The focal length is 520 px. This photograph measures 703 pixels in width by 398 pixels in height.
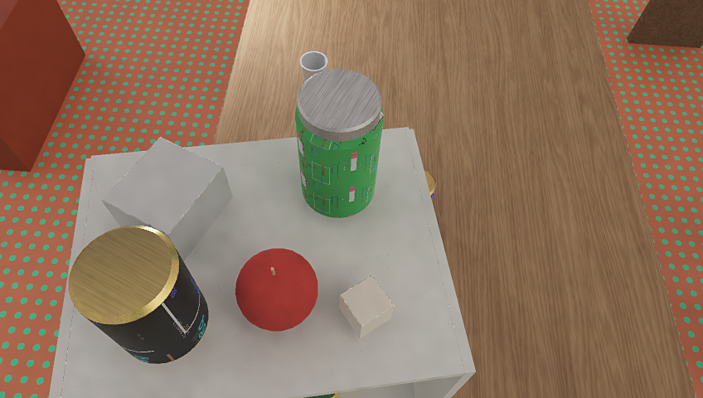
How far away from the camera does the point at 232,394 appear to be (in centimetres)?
42.1

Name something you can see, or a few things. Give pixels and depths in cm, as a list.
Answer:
- block (366, 306): 42.9 cm
- box (171, 194): 45.5 cm
- jar (338, 141): 40.9 cm
- can (139, 293): 34.8 cm

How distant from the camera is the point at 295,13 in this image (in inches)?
57.39

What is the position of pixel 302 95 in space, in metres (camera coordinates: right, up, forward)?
(-0.039, 0.082, 0.413)

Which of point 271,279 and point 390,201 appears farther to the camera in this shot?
point 390,201

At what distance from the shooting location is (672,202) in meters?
2.214

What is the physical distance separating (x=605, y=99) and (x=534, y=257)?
0.517 m

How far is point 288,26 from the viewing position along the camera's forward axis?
1428 millimetres

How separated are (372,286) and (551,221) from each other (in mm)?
806

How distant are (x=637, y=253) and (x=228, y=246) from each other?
939 millimetres

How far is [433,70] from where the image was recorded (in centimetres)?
135.7

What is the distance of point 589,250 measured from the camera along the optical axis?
109.3 cm

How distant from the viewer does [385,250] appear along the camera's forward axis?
0.493 metres

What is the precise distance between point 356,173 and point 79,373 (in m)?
0.281

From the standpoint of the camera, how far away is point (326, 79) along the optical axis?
42.3 cm

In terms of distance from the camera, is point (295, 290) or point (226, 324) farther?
point (226, 324)

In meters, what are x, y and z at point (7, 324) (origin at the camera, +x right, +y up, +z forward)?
(-1.226, -0.448, 1.855)

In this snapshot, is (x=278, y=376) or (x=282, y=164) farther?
(x=282, y=164)
